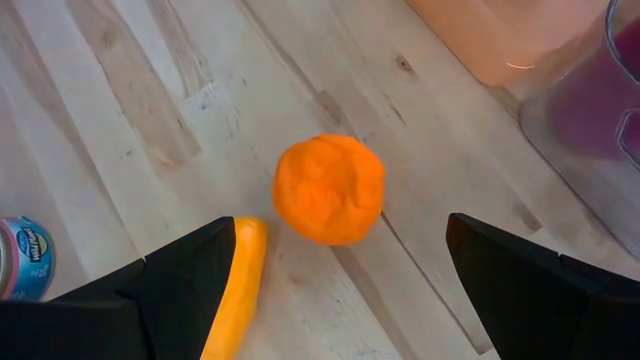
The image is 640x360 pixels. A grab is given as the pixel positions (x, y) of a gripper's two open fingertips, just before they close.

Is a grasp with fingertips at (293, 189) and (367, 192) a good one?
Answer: No

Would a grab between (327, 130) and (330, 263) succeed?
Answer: Yes

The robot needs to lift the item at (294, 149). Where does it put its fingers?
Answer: [[278, 234], [383, 151]]

